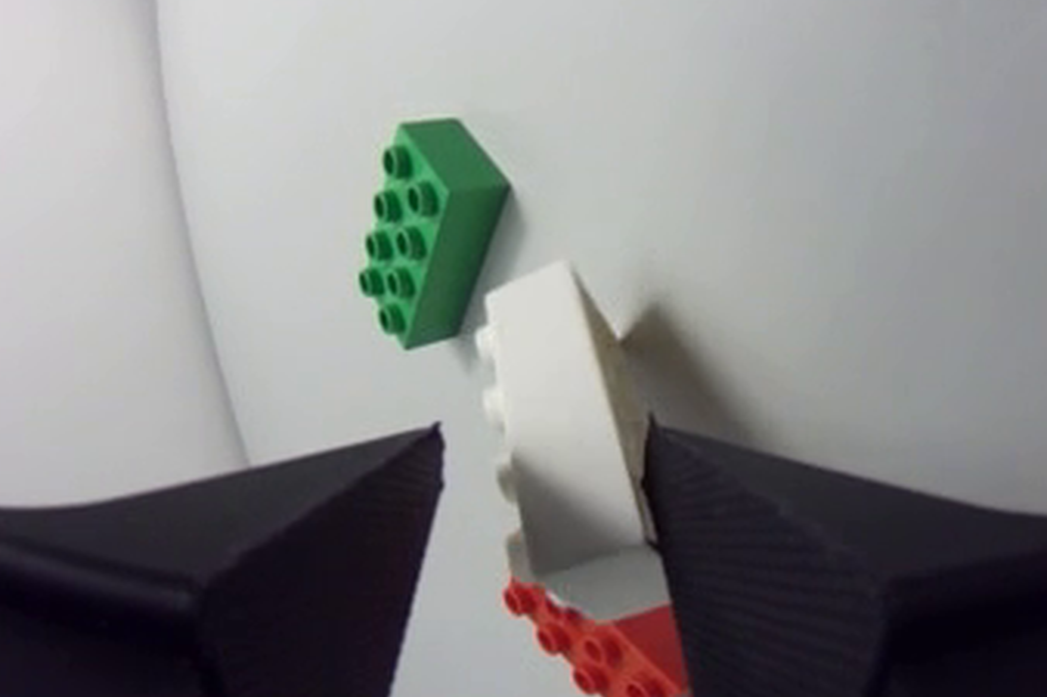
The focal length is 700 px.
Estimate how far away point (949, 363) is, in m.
0.096
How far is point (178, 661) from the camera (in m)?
0.033
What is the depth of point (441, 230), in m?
0.180
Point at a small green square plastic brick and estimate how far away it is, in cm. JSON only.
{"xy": [441, 196], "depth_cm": 17.6}
